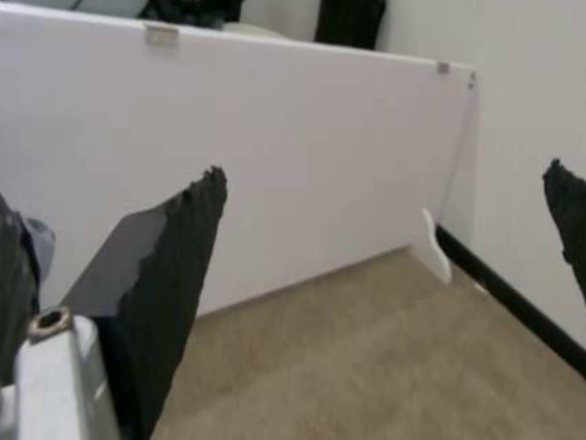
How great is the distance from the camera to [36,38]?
1.812 feet

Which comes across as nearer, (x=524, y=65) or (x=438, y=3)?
(x=524, y=65)

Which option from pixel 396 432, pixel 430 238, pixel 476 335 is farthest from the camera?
pixel 430 238

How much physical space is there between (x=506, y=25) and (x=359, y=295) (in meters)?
0.641

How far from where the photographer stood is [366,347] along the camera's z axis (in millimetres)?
928

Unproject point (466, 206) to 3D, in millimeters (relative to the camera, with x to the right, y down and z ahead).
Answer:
(492, -29, 1213)

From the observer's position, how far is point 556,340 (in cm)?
103.6

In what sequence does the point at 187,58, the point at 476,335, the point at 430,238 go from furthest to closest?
the point at 430,238
the point at 476,335
the point at 187,58

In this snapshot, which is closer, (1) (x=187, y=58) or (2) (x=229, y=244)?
(1) (x=187, y=58)

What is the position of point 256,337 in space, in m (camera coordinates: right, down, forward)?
(-0.067, 0.168, 0.887)

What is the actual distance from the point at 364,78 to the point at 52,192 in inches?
22.06

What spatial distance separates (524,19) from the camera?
103.4cm

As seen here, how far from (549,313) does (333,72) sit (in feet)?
2.349

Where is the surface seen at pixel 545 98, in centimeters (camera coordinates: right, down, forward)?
(61.5, -22.2, 101.2)

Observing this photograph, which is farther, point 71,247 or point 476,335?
point 476,335

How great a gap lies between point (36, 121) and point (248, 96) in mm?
296

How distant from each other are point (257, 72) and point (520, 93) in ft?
2.337

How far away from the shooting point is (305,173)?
2.918 feet

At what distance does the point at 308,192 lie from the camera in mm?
914

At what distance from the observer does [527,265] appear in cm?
108.5

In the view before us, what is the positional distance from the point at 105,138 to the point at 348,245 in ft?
1.904

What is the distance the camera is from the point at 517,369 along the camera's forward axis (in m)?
0.970

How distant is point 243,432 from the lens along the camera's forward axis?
73.5cm
